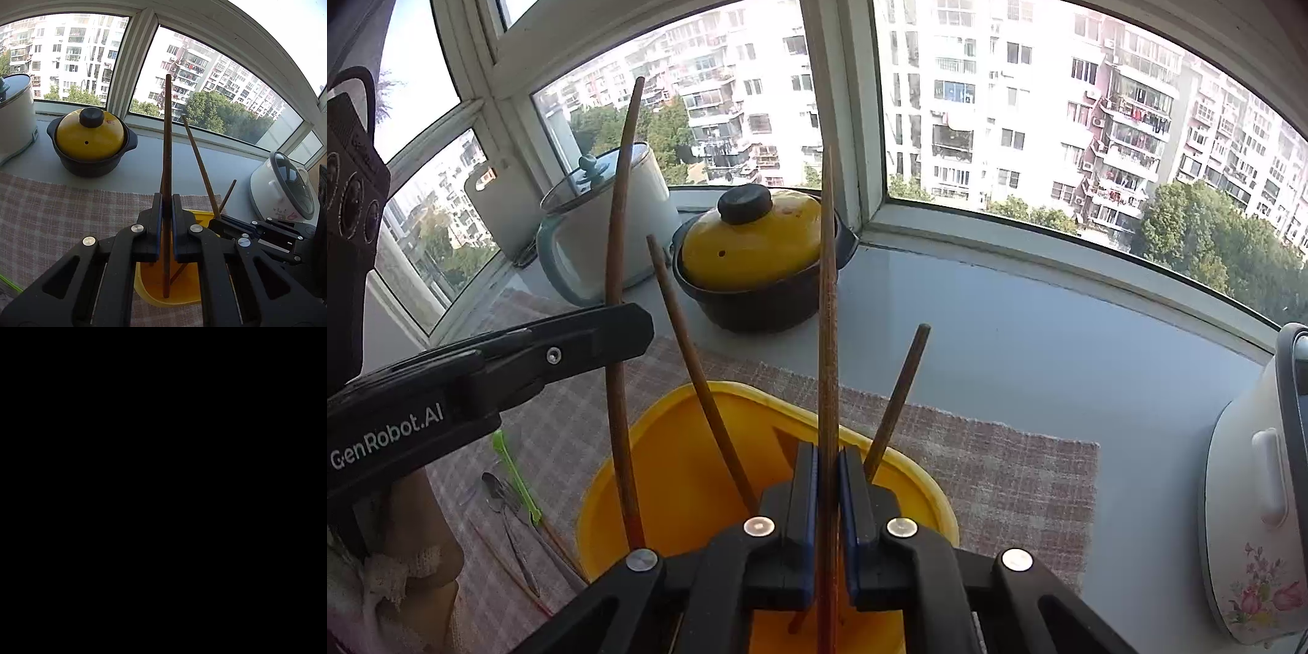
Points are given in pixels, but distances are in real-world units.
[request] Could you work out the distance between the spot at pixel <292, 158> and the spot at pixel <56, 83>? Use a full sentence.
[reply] The distance separating the spot at pixel <292, 158> and the spot at pixel <56, 83> is roughly 144.1 centimeters.
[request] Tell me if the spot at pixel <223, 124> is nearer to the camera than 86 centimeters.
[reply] Yep
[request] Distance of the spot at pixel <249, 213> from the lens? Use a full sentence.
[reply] The depth of the spot at pixel <249, 213> is 40.7 centimeters.
